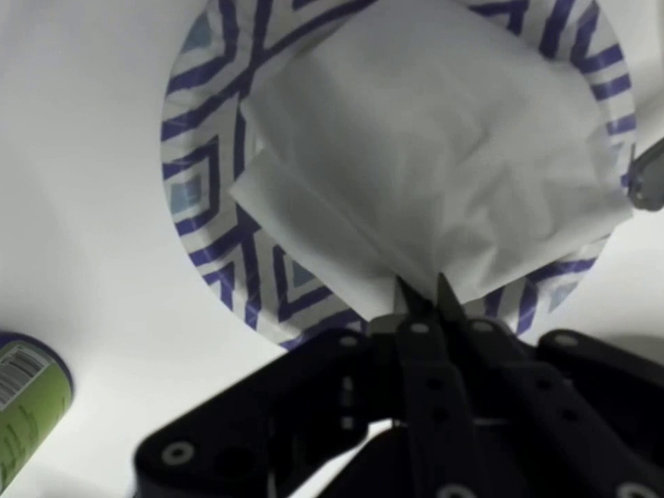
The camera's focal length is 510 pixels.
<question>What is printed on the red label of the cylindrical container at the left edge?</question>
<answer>The cylindrical container at the left edge is green rather than red, and its small print is not clearly legible.</answer>
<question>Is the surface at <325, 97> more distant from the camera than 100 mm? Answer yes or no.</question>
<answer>Yes.</answer>
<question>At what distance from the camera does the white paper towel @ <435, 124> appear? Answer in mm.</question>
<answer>159</answer>
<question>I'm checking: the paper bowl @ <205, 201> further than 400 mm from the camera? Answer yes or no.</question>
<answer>No.</answer>
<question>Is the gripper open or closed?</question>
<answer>Nearly or fully closed</answer>
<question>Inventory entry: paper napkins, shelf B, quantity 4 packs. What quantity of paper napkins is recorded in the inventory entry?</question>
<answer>The inventory entry records a quantity of 4 packs of paper napkins.</answer>
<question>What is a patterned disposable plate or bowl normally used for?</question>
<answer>It is normally used for serving food and is discarded afterwards.</answer>
